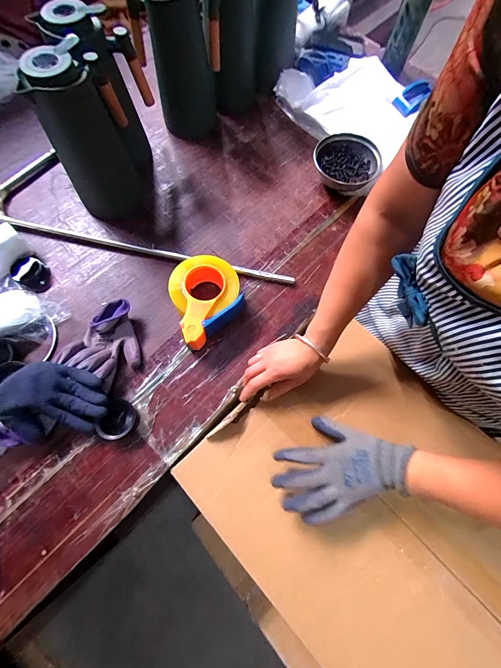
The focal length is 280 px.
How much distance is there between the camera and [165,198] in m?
0.669

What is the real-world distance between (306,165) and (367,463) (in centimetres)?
67.6

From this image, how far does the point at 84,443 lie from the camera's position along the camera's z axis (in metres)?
0.486

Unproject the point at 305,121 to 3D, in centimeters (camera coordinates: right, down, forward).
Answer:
(14.2, -54.8, 73.3)

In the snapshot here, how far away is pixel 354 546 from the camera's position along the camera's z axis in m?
0.423

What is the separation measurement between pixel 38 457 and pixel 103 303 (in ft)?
0.954

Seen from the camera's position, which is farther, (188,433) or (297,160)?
(297,160)

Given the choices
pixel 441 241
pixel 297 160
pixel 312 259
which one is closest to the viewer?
pixel 441 241

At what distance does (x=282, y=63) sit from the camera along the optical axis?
760 mm

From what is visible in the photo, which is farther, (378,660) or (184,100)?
(184,100)

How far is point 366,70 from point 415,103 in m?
0.157

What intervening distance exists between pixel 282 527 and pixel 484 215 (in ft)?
1.490

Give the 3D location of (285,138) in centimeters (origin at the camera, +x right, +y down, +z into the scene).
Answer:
(9.1, -51.4, 74.7)

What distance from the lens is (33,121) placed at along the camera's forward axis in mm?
716

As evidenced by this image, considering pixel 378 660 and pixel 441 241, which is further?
pixel 378 660

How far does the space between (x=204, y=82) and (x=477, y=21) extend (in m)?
0.826

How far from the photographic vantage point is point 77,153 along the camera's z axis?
22.61 inches

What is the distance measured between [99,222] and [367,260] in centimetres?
59.1

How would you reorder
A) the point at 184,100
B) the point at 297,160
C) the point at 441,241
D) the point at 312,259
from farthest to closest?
the point at 184,100 → the point at 297,160 → the point at 312,259 → the point at 441,241

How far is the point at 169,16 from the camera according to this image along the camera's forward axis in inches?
21.19

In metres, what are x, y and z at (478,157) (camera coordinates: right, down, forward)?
(0.179, -0.138, 0.223)

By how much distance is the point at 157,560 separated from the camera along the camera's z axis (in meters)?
0.991

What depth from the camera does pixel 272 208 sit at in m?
0.665
